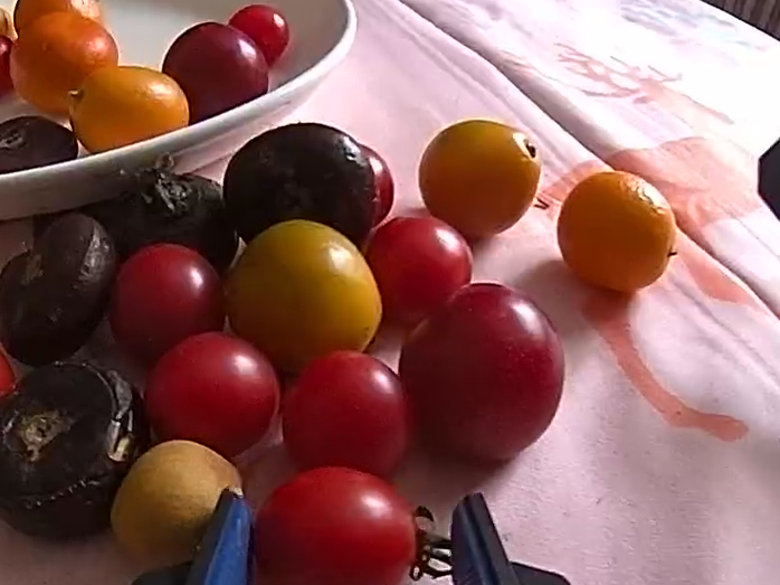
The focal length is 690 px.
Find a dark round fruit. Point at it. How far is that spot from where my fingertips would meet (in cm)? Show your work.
Where the fingertips would meet: pixel (348, 528), depth ≈ 13.1 cm
Dark round fruit: pixel (305, 168), depth ≈ 17.8 cm
Ahead = object depth - fingertip depth = 17.8 - 13.1 = 4.7 cm
Right of the fingertips ≈ -1.1 cm
Down from the fingertips ≈ -8.2 cm
Straight-line distance = sqrt(ahead^2 + right^2 + down^2) = sqrt(4.7^2 + (-1.1)^2 + (-8.2)^2) = 9.5 cm
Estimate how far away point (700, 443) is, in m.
0.157
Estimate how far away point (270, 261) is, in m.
0.160
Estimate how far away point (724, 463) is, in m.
0.151
